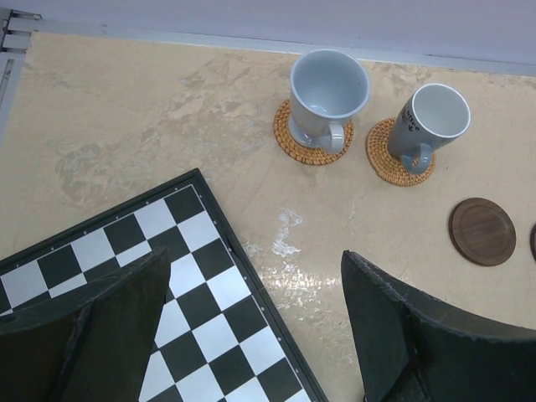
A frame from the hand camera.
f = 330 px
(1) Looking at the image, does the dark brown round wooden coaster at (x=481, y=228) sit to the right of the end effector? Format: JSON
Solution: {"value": true}
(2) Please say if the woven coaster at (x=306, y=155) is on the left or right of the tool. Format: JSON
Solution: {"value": "right"}
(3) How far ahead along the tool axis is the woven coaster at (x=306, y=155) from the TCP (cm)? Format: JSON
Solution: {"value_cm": 24.7}
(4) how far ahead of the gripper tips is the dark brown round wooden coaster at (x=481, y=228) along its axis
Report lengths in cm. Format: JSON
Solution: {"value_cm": 17.2}
